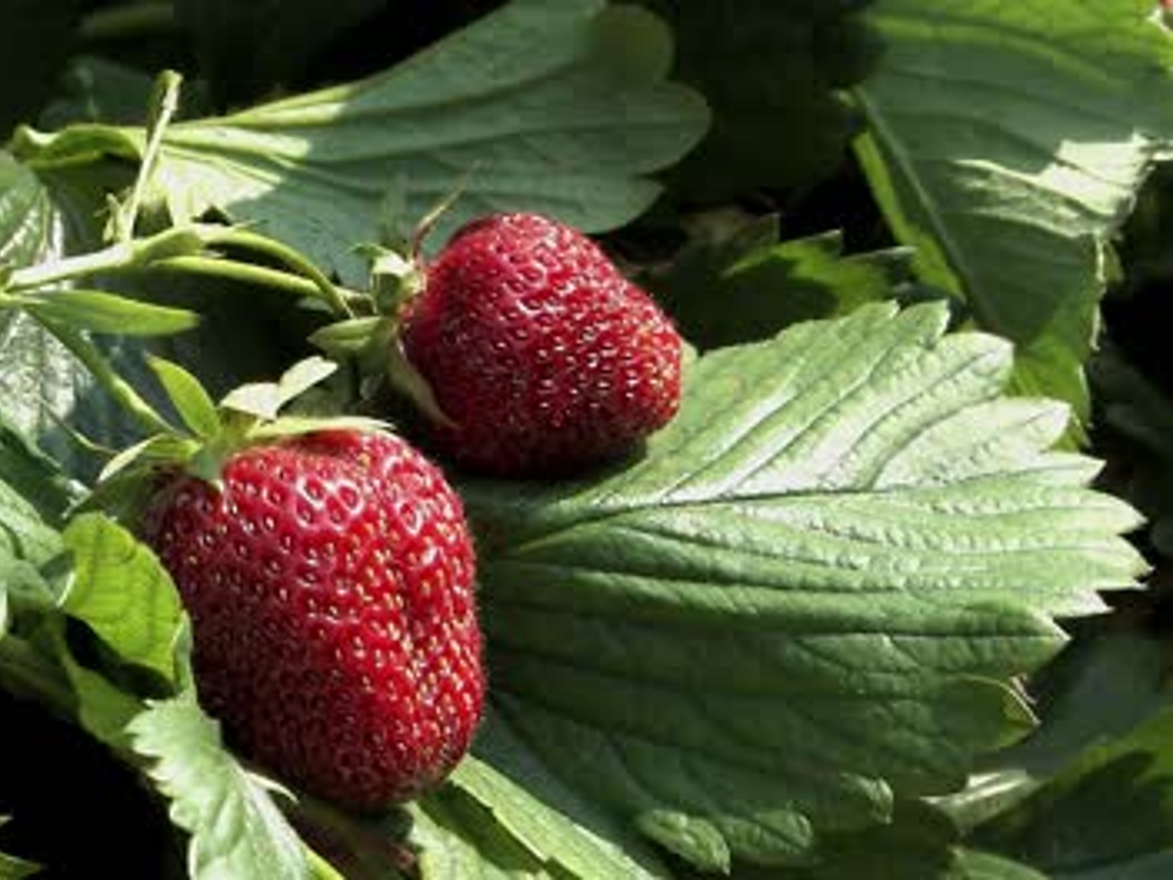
Determine the physical width of the ripe red strawberry at (331, 611). Use cm. Answer in JSON.
=> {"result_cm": 3.7}
Find the true width of the hairy stem at (244, 275). Use cm. Answer in JSON.
=> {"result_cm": 0.2}
Find the real distance, not the image one, between the ripe red strawberry at (331, 611) and the green leaf at (791, 595). Use cm. Answer in JSON.
=> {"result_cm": 6.0}
Tell me the distance between the hairy stem at (244, 275) and the strawberry calyx at (224, 428). Use cm. Answer in JSON.
=> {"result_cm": 2.1}
